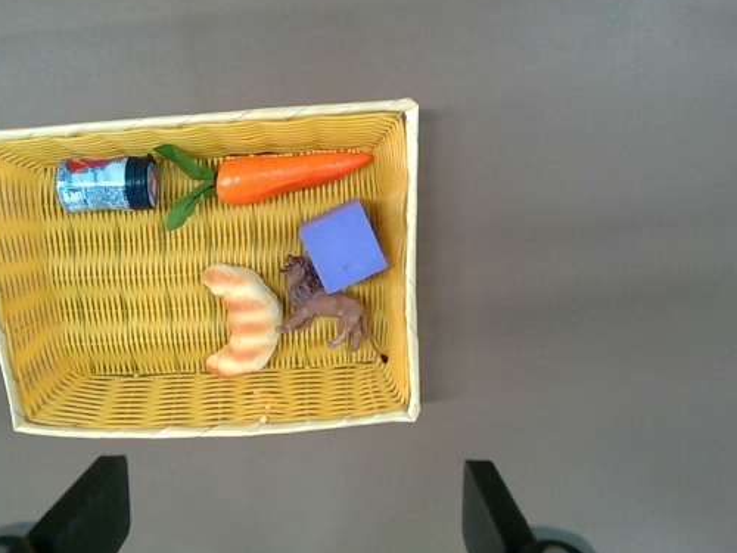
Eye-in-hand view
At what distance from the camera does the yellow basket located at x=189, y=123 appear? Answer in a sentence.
From the viewpoint of this photo, the yellow basket located at x=189, y=123 is 46.1 cm away.

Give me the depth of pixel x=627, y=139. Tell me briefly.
The range from the camera to pixel x=627, y=139 is 54.8 cm.

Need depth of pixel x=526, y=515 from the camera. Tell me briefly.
The camera is separated from pixel x=526, y=515 by 64.7 cm.

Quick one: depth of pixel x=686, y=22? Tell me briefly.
From the lens, pixel x=686, y=22 is about 52.4 cm away.

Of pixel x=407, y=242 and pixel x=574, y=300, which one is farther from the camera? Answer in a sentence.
From the camera's viewpoint, the farther of pixel x=574, y=300 and pixel x=407, y=242 is pixel x=574, y=300.

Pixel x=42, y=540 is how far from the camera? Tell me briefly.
In camera coordinates, pixel x=42, y=540 has a depth of 11.1 cm.

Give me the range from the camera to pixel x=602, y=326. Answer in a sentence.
From the look of it, pixel x=602, y=326 is 59.5 cm from the camera.

